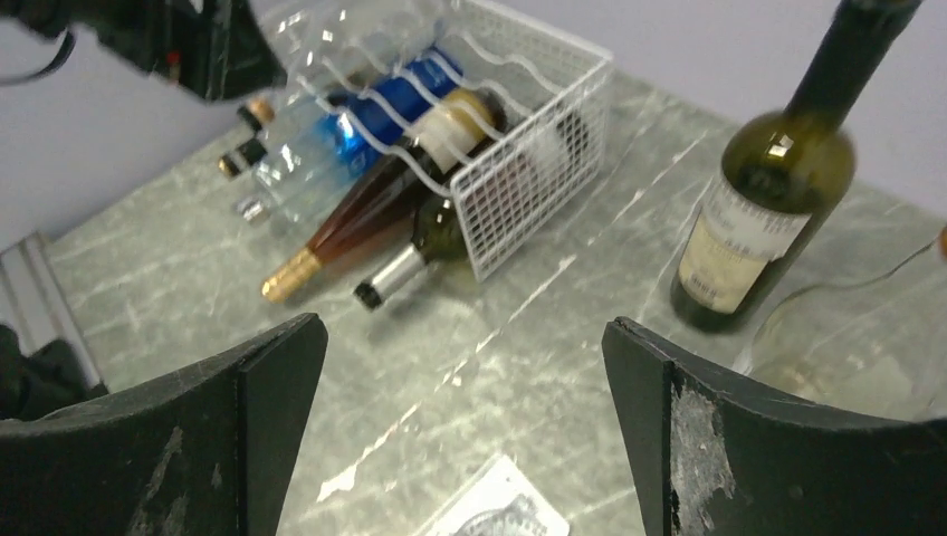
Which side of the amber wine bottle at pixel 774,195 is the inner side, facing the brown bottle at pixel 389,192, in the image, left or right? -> Left
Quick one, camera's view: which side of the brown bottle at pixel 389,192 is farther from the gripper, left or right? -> Left
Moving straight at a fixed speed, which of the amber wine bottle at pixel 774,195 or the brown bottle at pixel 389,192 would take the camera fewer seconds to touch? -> The amber wine bottle
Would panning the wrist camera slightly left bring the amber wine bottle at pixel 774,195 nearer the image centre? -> No
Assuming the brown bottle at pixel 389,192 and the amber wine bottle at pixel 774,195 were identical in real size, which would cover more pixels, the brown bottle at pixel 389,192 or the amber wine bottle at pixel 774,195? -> The amber wine bottle
